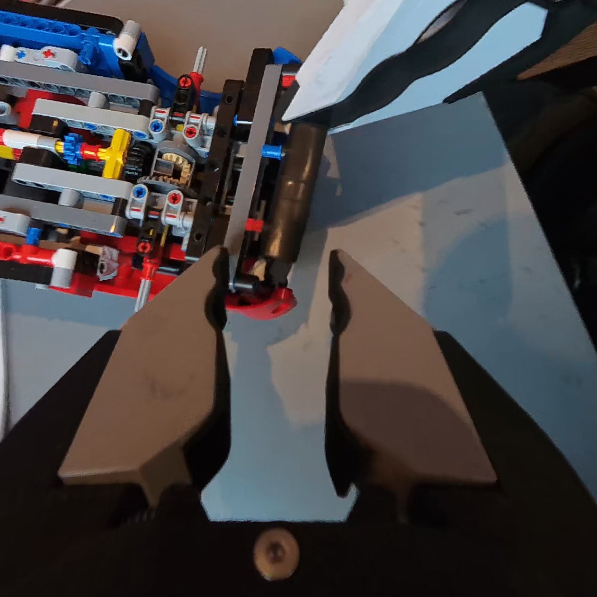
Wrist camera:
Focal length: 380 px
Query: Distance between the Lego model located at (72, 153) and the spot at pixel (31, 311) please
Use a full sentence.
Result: Between the Lego model located at (72, 153) and the spot at pixel (31, 311), the distance is 0.110 m.
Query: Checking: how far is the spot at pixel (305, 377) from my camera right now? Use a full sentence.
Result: The distance between the lens and the spot at pixel (305, 377) is 0.216 m.
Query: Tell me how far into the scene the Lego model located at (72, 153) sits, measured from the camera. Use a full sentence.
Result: The z-distance from the camera to the Lego model located at (72, 153) is 0.164 m.
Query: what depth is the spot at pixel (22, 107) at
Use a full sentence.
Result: In this image, the depth of the spot at pixel (22, 107) is roughly 0.181 m.
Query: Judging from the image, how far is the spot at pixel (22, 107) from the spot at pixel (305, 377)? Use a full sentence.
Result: The direct distance between the spot at pixel (22, 107) and the spot at pixel (305, 377) works out to 0.202 m.
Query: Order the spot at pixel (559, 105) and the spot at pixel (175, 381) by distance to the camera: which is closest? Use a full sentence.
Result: Checking the spot at pixel (559, 105) against the spot at pixel (175, 381), the one with less depth is the spot at pixel (175, 381).
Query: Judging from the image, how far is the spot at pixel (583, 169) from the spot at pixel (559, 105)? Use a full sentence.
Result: The actual distance between the spot at pixel (583, 169) and the spot at pixel (559, 105) is close to 0.150 m.
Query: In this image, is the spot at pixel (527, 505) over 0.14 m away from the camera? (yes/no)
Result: no
